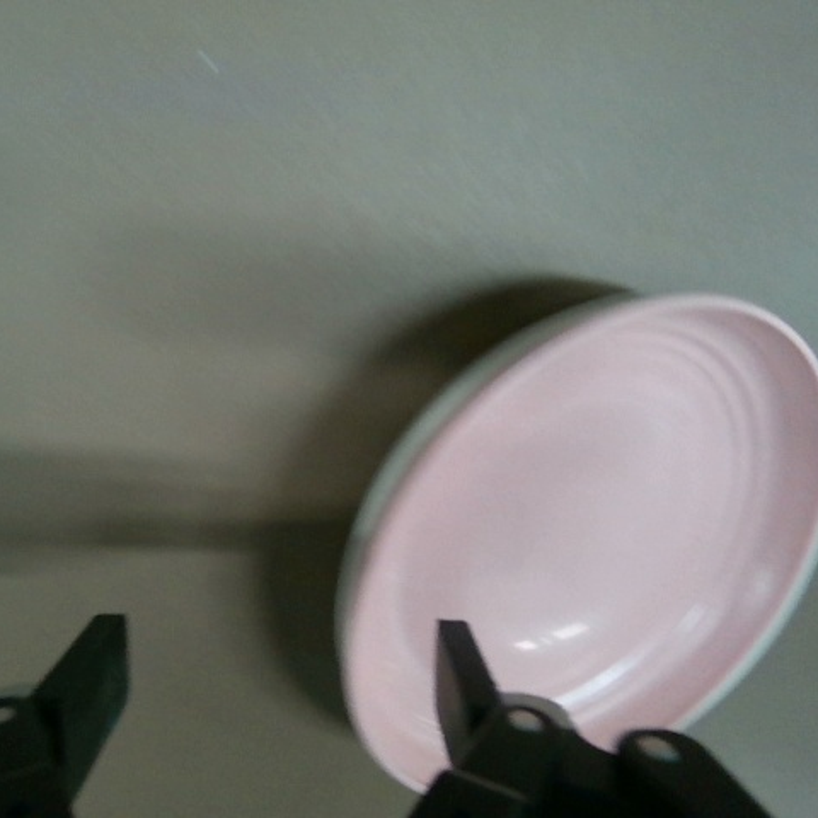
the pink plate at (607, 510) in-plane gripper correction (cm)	right by 10.9 and up by 2.4
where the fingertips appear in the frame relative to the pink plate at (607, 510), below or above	below
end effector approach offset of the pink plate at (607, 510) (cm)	6.7
